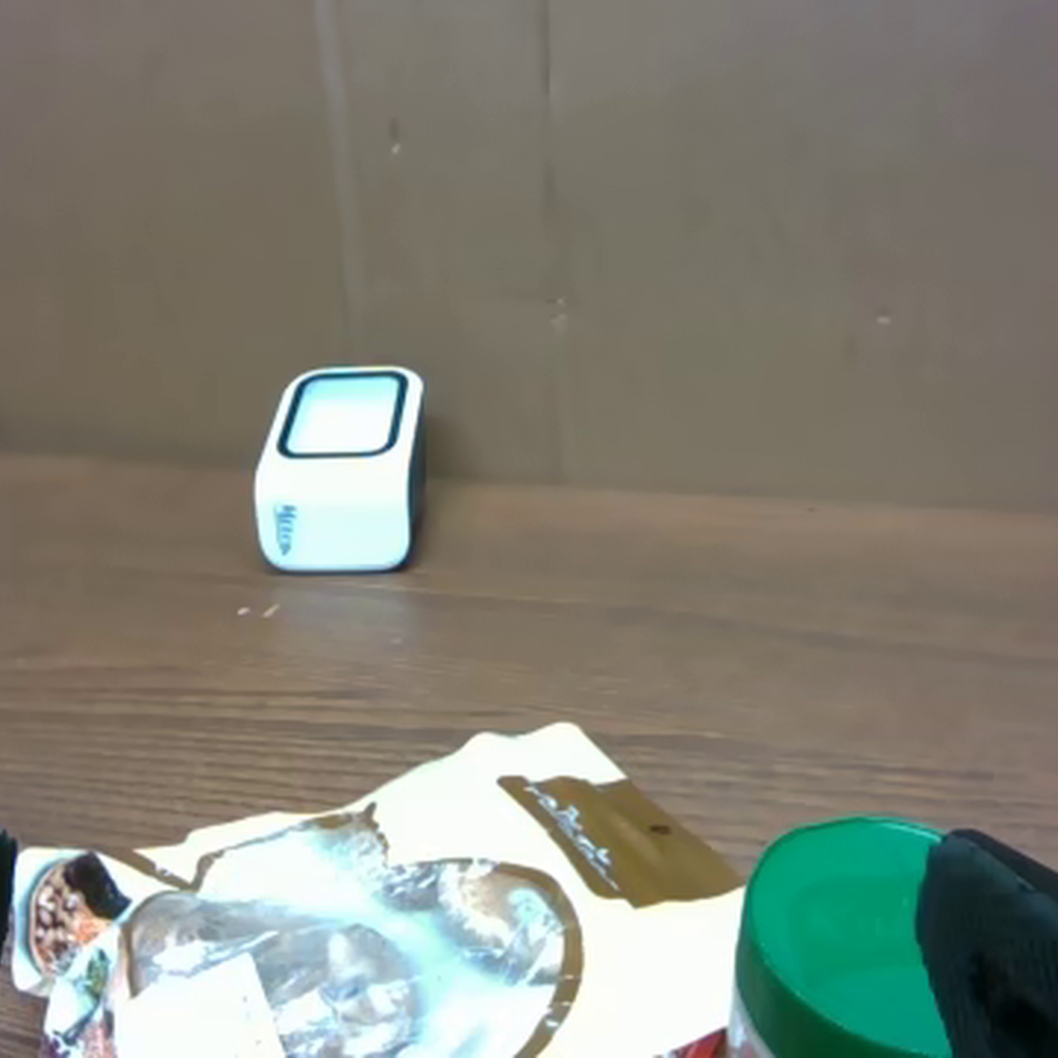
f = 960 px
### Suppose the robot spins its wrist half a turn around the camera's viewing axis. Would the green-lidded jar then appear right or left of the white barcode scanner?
Left.

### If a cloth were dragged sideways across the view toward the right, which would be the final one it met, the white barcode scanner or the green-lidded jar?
The green-lidded jar.

